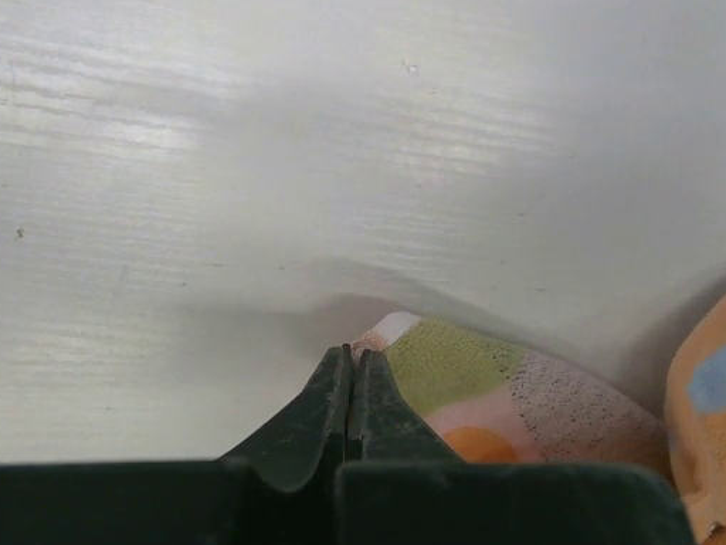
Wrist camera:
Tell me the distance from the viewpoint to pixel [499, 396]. 6.8 in
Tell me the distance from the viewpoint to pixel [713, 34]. 7.1 in
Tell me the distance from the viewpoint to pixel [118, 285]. 6.5 in
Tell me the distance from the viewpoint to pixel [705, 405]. 7.2 in
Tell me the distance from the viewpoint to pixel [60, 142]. 6.1 in
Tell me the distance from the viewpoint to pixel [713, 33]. 7.1 in
